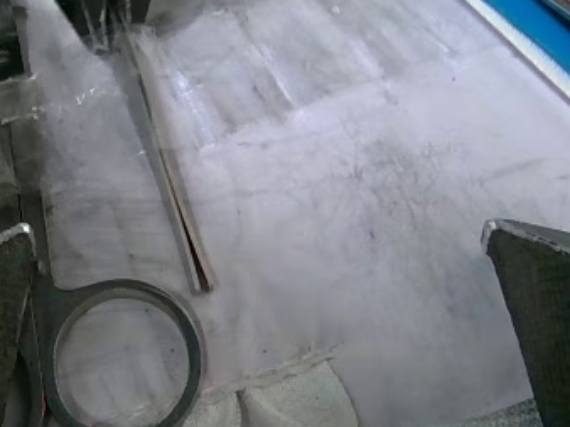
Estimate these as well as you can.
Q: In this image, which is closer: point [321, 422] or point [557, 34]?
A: point [321, 422]
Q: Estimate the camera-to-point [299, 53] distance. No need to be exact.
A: approximately 14cm
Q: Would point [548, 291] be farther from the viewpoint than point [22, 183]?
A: nope
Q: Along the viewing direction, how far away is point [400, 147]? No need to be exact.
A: approximately 13cm
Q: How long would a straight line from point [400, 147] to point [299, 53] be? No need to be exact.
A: approximately 3cm
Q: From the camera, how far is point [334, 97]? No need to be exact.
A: approximately 13cm
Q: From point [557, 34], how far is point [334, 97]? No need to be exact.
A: approximately 5cm
